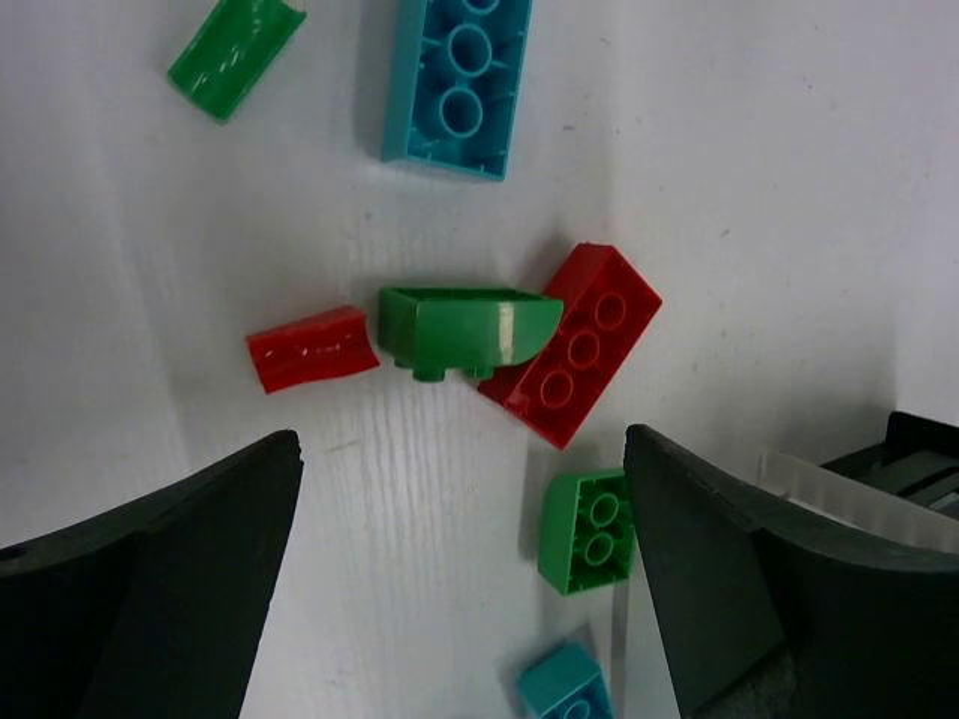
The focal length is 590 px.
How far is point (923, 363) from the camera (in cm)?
34.3
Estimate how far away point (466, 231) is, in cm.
19.1
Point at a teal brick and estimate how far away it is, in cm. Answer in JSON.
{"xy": [457, 83], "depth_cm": 16.0}
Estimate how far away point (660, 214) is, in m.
0.227
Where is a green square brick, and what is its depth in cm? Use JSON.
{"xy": [592, 532], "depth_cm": 22.1}
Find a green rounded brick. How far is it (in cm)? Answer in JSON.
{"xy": [463, 330], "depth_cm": 16.5}
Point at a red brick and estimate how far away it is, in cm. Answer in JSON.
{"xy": [576, 360], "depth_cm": 20.1}
